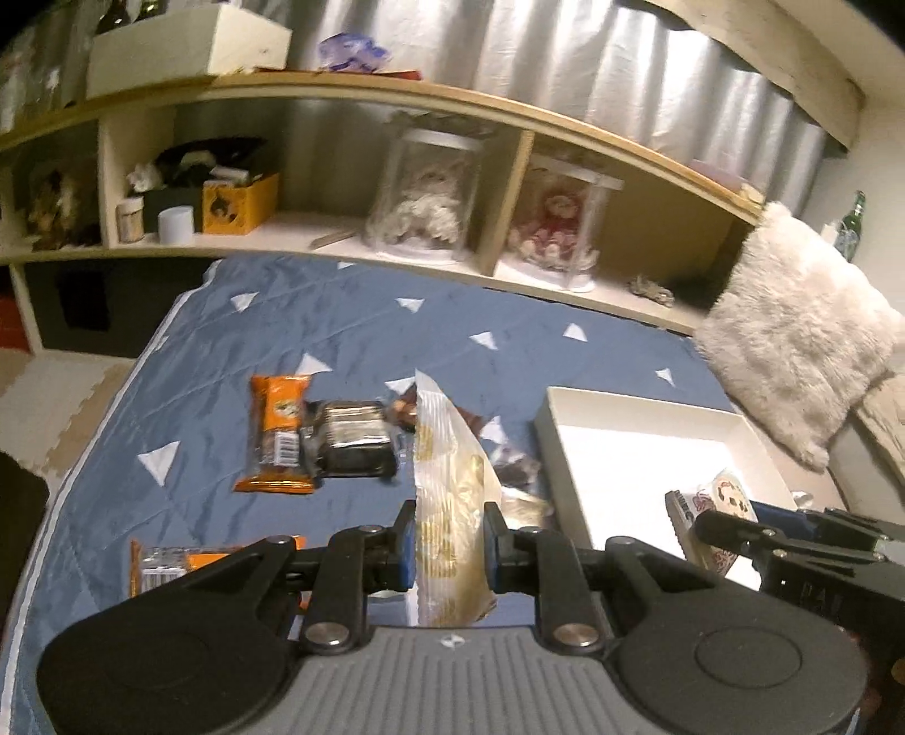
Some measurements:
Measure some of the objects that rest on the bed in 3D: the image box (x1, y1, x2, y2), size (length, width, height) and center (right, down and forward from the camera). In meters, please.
1. orange snack package: [235, 375, 315, 494], [0.110, 0.062, 0.023], [-0.146, 0.048, 0.332] m
2. black wrapped snack: [308, 401, 397, 478], [0.068, 0.053, 0.022], [-0.084, 0.058, 0.344] m

